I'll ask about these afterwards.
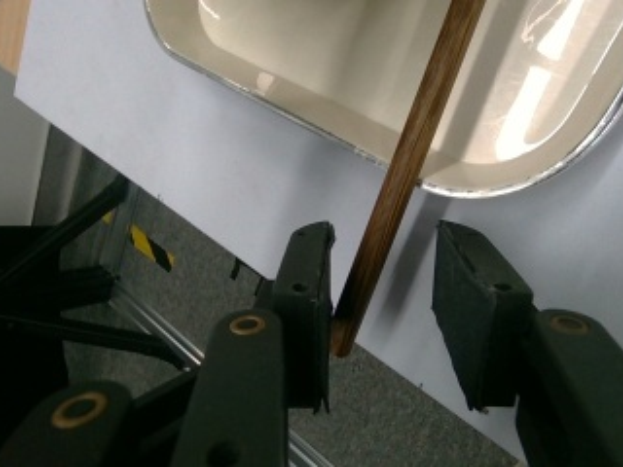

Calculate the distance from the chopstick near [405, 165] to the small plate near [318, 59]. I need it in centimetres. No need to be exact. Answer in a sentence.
In the real scene, the chopstick near [405, 165] and the small plate near [318, 59] are separated by 6 centimeters, point to point.
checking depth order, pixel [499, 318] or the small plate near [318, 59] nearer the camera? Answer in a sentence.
In this photo, of pixel [499, 318] and the small plate near [318, 59], the one closer to the camera is pixel [499, 318].
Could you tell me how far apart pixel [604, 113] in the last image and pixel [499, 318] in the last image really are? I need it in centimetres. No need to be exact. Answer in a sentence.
A string stretched from pixel [604, 113] in the last image to pixel [499, 318] in the last image would measure 5 centimeters.
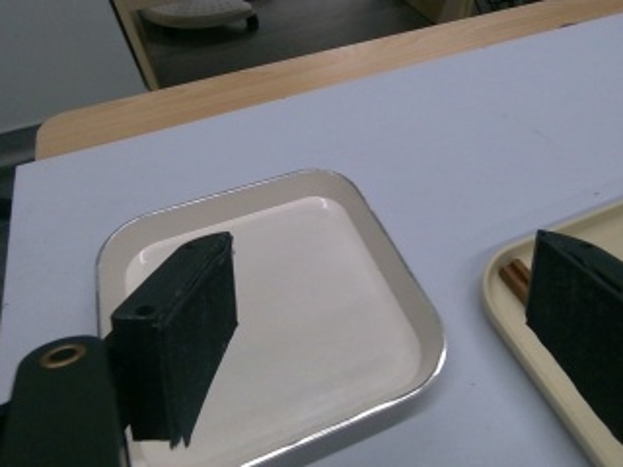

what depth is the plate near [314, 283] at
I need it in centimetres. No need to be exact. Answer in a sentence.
The camera depth at the plate near [314, 283] is 23 centimeters.
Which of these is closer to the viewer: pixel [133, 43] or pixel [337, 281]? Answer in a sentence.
Between pixel [133, 43] and pixel [337, 281], the one more in the foreground is pixel [337, 281].
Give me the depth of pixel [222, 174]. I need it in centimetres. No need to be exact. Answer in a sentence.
The distance between the lens and pixel [222, 174] is 29 centimeters.
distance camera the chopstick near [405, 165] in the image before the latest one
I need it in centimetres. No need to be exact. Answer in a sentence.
The chopstick near [405, 165] in the image before the latest one sits 8 centimeters from the camera.
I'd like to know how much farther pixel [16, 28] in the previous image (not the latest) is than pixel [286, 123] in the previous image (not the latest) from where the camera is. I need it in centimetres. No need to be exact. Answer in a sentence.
Pixel [16, 28] in the previous image (not the latest) is farther from the camera than pixel [286, 123] in the previous image (not the latest) by 13 centimeters.
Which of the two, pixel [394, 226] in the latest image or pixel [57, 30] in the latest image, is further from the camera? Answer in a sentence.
Between pixel [394, 226] in the latest image and pixel [57, 30] in the latest image, the greater distance from the camera belongs to pixel [57, 30] in the latest image.
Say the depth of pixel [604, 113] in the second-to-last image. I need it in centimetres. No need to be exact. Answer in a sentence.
Relative to the camera, pixel [604, 113] in the second-to-last image sits at a depth of 8 centimeters.
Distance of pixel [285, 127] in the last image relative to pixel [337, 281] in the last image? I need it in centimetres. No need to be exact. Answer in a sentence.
The vector from pixel [337, 281] in the last image to pixel [285, 127] in the last image has a length of 15 centimeters.
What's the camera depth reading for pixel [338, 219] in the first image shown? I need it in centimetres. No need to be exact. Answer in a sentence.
From where the picture was taken, pixel [338, 219] in the first image shown is about 13 centimeters away.
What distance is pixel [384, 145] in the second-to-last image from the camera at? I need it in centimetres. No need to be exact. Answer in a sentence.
Pixel [384, 145] in the second-to-last image has a depth from the camera of 11 centimeters.
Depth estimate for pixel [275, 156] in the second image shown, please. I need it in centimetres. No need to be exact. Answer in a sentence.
From where the picture was taken, pixel [275, 156] in the second image shown is about 30 centimeters away.
